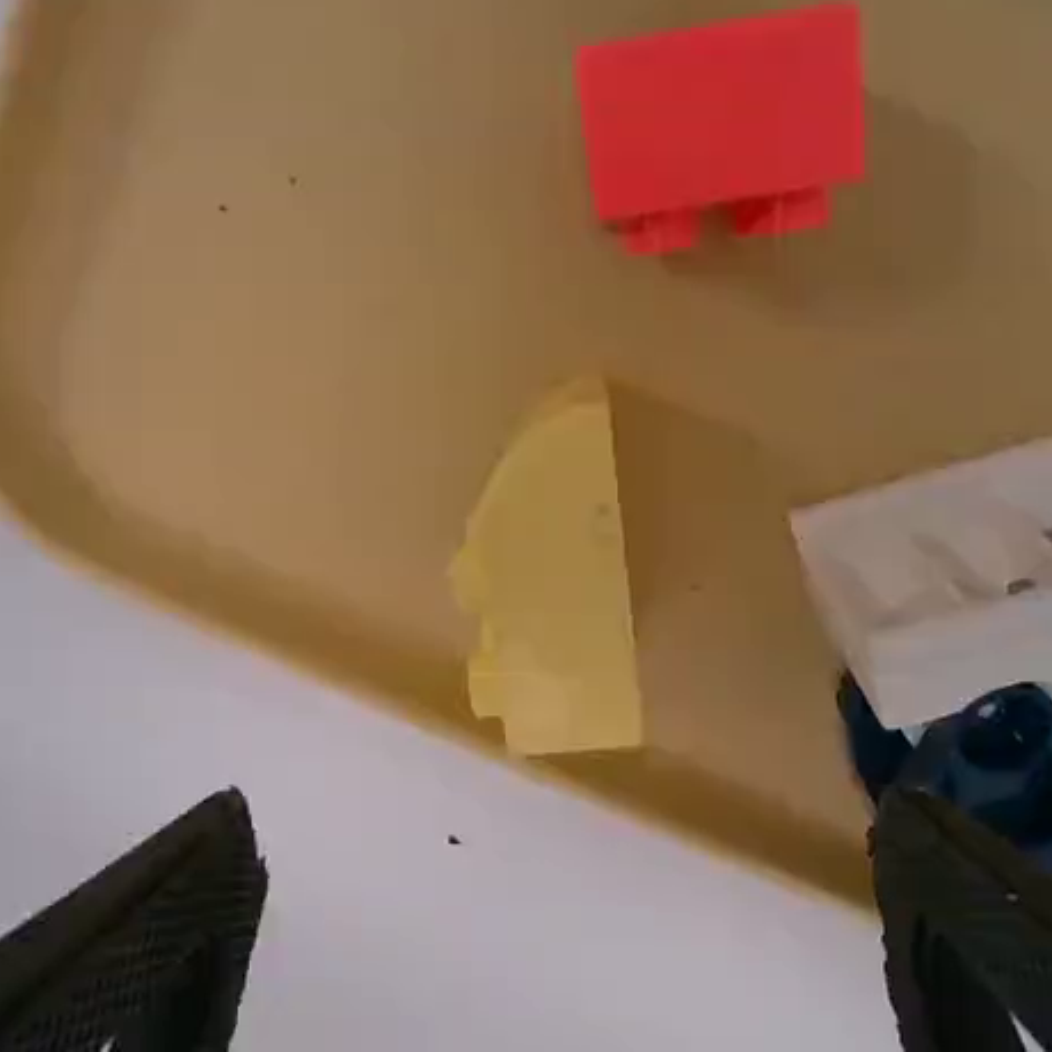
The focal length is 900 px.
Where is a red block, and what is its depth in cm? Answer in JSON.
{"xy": [723, 122], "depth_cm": 10.6}
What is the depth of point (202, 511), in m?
0.153
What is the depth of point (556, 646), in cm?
12.8
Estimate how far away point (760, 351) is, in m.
0.145
